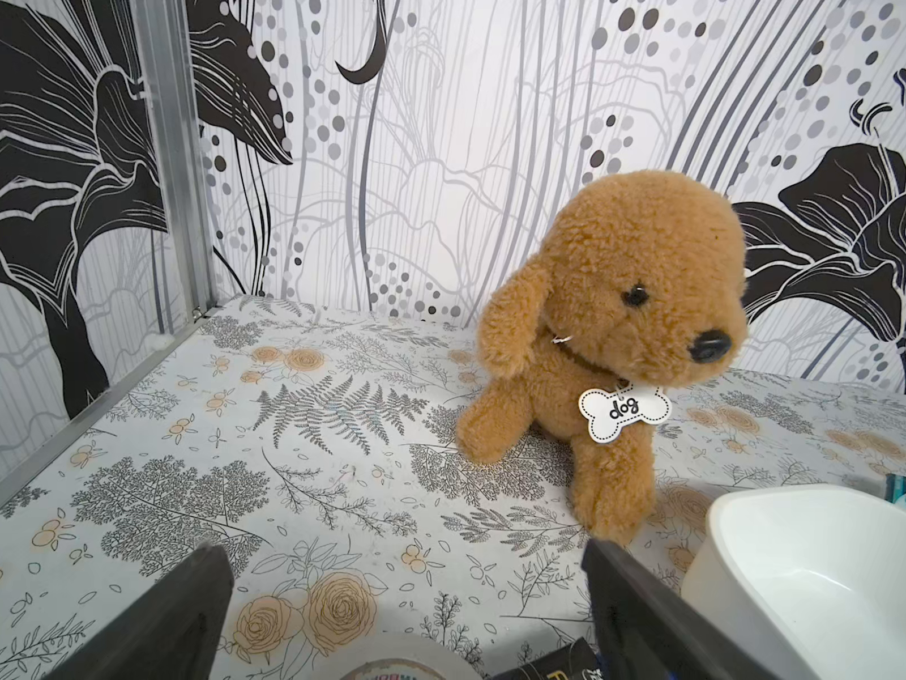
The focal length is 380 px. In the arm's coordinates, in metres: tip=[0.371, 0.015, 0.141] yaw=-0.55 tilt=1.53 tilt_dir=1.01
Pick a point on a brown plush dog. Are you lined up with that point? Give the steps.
Brown plush dog: at (632, 279)
Where the gripper would land if it went straight down: below the image
Offset right in the image ≈ 0.130 m
Offset up in the image ≈ 0.148 m
Image right, in the arm's axes = (cos(yaw), sin(yaw)) = (cos(-0.55), sin(-0.55)) = (0.853, -0.523)
Image up, in the arm's axes = (-sin(yaw), cos(yaw)) = (0.523, 0.853)
Move = offset right × image right + offset up × image up = 0.130 × (0.853, -0.523) + 0.148 × (0.523, 0.853) = (0.188, 0.058) m
Goal = tip + move = (0.371, 0.015) + (0.188, 0.058) = (0.559, 0.073) m
Length of the move = √(0.188² + 0.058²) = 0.197 m
Lined up (within 0.02 m)? 0.197 ≥ 0.02, so no
